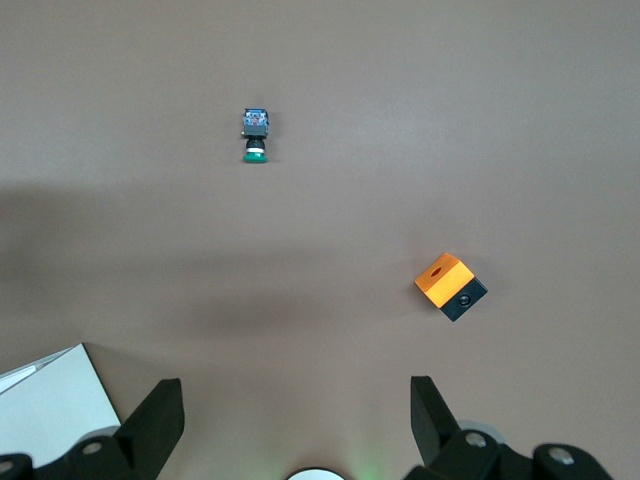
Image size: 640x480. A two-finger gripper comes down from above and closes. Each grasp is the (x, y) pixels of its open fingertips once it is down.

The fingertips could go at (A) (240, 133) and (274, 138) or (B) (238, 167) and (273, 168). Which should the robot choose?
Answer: A

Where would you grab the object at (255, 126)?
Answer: [[240, 134], [275, 137]]

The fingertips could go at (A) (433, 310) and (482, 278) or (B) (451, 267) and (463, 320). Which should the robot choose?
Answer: A

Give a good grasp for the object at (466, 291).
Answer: [[435, 310], [462, 259]]

